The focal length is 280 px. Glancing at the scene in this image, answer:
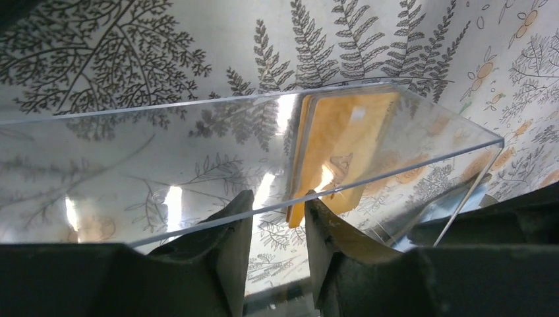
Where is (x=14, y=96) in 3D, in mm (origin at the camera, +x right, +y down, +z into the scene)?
(-81, -20, 86)

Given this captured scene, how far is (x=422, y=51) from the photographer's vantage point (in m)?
0.151

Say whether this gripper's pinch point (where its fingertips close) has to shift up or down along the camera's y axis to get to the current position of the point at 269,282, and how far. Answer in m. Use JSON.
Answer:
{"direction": "down", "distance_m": 0.079}

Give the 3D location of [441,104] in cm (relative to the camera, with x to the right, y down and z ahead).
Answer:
(10.7, -3.8, 18.8)

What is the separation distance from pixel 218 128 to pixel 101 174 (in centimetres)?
4.9

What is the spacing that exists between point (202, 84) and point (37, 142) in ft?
0.193

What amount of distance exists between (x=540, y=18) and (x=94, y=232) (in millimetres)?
281

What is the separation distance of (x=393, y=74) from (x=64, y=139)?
0.152 m

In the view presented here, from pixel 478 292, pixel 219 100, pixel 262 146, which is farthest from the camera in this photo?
pixel 262 146

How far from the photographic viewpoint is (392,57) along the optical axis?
0.472 feet

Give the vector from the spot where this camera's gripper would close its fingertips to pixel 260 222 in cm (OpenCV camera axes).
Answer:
(-1.0, 1.9, 2.7)

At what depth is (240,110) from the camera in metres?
0.123

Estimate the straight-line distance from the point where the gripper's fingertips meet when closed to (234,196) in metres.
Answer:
0.023

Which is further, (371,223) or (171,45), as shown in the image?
(371,223)

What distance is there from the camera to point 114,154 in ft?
0.358

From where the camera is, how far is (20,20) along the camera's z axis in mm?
77

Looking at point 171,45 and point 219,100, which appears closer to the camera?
point 171,45

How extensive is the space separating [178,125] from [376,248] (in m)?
0.086

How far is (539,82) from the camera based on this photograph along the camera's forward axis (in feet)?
0.759

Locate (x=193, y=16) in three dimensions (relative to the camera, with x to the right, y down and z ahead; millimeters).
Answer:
(-29, -49, 94)

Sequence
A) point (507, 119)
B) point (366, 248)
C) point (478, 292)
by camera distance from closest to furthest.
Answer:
point (478, 292), point (366, 248), point (507, 119)

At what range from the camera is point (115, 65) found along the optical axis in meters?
0.092

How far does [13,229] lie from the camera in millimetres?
108

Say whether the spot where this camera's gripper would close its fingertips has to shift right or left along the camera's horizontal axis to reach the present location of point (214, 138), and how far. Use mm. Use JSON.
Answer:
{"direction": "left", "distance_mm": 27}

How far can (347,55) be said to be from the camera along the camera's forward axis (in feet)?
0.429

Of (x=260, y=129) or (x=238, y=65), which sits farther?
(x=260, y=129)

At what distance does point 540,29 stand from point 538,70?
45mm
